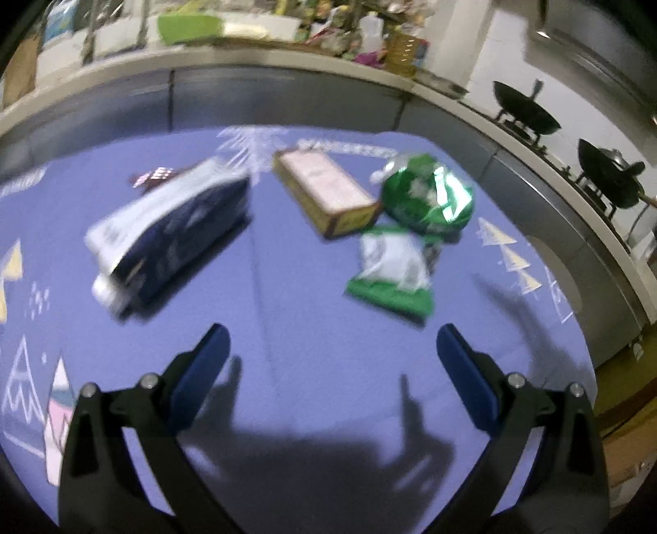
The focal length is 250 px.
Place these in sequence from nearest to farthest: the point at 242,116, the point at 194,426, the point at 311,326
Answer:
the point at 194,426, the point at 311,326, the point at 242,116

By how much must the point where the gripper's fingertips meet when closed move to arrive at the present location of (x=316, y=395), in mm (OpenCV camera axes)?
(-9, 43, 2)

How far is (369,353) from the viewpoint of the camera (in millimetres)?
160

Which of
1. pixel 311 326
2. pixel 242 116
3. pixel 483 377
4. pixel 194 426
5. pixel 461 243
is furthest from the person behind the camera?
pixel 242 116

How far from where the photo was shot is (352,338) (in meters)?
0.16

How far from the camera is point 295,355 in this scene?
0.15 m

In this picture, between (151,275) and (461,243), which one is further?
(461,243)

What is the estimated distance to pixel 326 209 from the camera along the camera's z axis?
0.657ft

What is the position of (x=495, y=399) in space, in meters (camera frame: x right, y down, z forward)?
(0.052, 0.044, 0.060)

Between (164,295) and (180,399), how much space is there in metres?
0.10

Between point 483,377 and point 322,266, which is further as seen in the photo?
point 322,266

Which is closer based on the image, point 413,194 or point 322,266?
point 322,266

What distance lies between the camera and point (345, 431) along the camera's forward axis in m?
0.12

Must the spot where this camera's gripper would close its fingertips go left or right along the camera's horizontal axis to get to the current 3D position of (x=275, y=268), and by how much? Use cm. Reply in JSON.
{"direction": "left", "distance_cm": 4.1}

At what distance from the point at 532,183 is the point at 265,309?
2.428 feet

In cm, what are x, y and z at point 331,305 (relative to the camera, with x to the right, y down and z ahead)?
(-0.1, 3.1, 17.6)

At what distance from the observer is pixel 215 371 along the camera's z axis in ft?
0.31

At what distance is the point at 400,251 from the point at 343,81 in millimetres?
626

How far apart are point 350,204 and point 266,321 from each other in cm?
11.8

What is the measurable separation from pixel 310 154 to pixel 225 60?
1.255ft

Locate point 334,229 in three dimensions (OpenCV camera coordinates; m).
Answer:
(0.002, -0.026, 0.209)

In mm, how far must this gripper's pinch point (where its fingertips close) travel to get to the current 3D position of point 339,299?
51

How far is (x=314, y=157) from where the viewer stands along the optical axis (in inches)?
9.98

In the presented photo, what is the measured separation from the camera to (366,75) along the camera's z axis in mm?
590

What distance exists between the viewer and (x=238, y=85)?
0.44 m

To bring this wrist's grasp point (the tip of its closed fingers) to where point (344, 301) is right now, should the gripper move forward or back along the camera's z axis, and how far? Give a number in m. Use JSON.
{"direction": "forward", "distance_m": 0.050}

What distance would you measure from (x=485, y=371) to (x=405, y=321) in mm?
111
